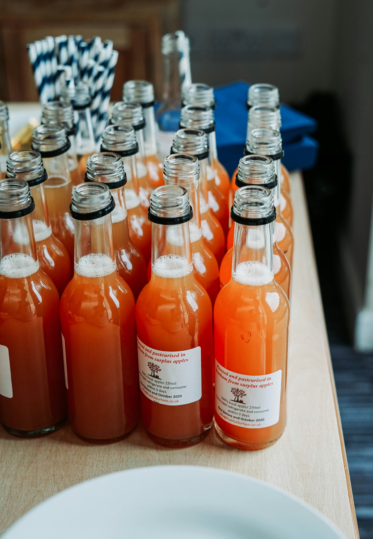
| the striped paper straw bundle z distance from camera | 41 inches. |
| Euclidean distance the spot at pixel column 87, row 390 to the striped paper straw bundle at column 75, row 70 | 18 inches. |
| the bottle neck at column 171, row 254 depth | 27 inches. |
